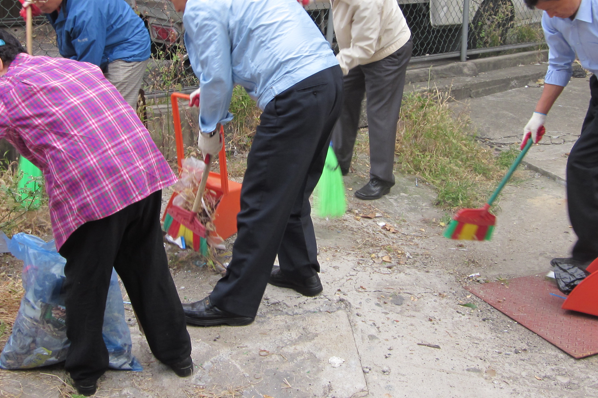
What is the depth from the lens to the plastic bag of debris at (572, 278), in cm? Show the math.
Edge pixels: (552, 258), (577, 284)
True size across the view ≈ 17.4 cm
Apparent size = √((577 − 552)² + (284 − 258)²) = 36 px
Focal length ≈ 720 px
Distance from the camera = focal length × true size / apparent size = 720 × 17.4 / 36 = 348.0 cm
